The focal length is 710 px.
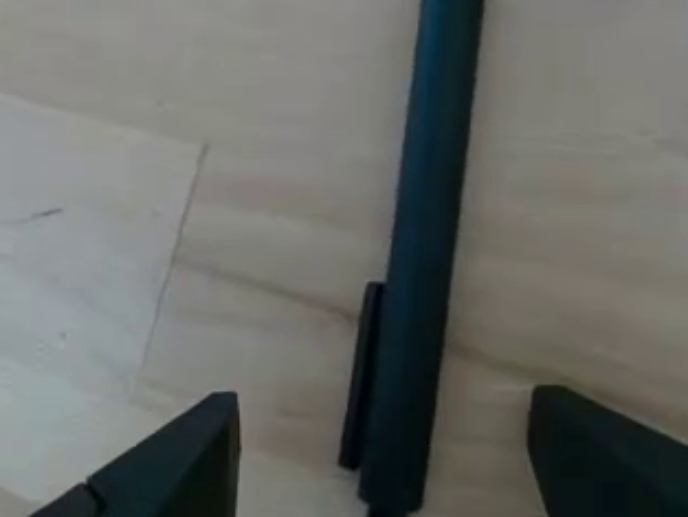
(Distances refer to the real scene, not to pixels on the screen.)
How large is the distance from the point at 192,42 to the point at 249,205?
26 mm

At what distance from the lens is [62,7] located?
0.111 m

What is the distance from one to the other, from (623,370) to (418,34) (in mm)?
53

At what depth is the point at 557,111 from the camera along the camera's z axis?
0.317 ft

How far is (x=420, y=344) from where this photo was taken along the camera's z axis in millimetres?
95

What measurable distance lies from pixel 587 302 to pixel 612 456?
0.068ft

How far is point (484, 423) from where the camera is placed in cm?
9.5

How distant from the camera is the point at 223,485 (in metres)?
0.089

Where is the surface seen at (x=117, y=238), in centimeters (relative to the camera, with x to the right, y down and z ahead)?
(-3.4, -0.3, 10.6)

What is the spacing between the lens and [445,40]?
97mm

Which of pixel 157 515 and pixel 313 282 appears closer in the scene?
pixel 157 515

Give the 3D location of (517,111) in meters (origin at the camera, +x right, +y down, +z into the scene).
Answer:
(0.023, -0.020, 0.098)

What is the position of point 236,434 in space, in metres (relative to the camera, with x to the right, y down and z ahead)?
(-0.015, 0.025, 0.098)

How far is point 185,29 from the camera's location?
4.21 inches

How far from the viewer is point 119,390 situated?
0.343 ft

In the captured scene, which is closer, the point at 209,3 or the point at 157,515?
the point at 157,515

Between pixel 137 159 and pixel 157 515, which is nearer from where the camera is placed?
pixel 157 515

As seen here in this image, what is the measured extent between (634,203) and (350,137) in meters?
0.039

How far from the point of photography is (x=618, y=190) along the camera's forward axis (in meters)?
0.095

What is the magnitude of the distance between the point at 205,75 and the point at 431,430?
2.38 inches

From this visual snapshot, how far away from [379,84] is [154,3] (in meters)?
0.037
